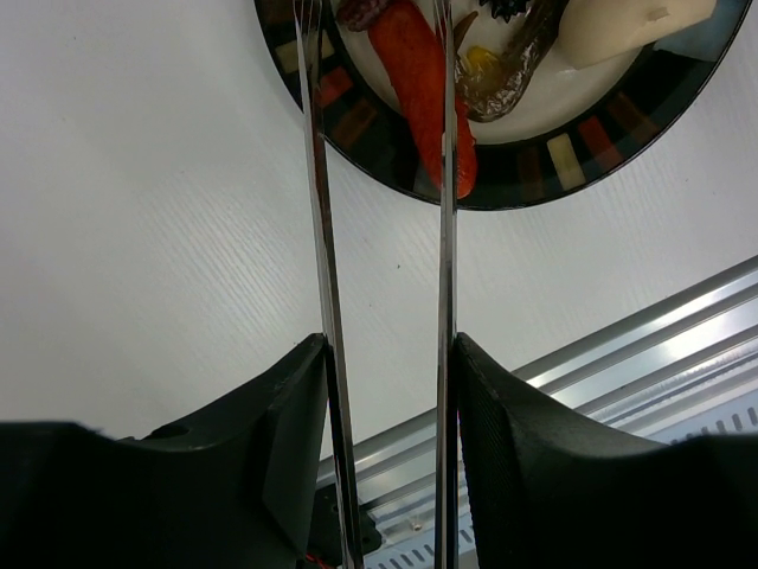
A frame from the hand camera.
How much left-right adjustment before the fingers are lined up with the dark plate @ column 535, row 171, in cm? Best guess: 7.6 centimeters right.
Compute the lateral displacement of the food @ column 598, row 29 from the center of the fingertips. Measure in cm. 8.3 centimeters right or so.
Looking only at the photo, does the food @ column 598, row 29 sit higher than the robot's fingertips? Yes.
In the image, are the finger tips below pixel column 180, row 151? Yes.
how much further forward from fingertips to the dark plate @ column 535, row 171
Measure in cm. Roughly 11.9 centimeters.
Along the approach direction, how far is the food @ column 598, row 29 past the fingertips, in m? About 0.115 meters, forward only.
